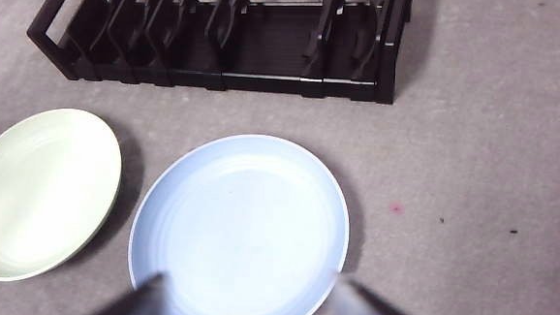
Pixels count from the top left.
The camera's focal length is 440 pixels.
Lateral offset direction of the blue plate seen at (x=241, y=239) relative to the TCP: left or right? The blue plate seen at (x=241, y=239)? left.
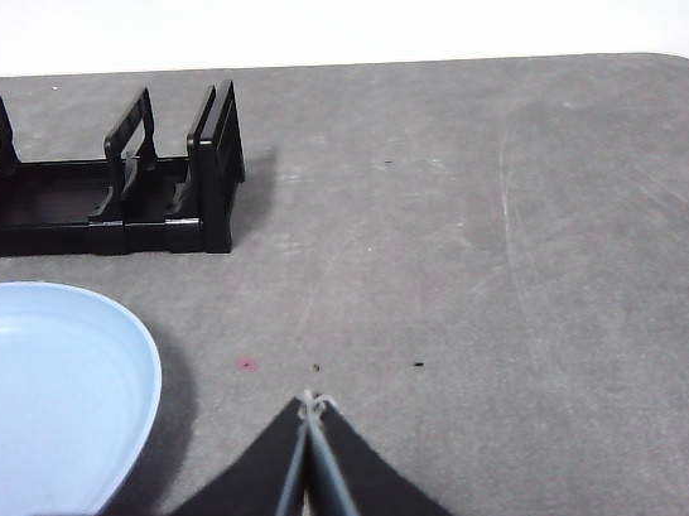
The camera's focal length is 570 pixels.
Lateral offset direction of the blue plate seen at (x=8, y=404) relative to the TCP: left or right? The blue plate seen at (x=8, y=404)? left.
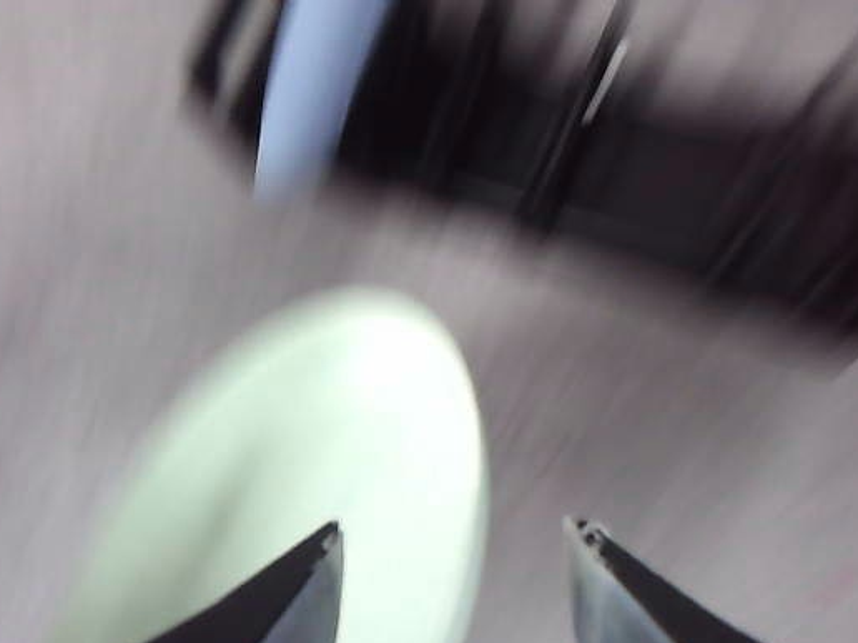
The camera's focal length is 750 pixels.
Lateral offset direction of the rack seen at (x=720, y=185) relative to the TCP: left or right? The rack seen at (x=720, y=185)? right.
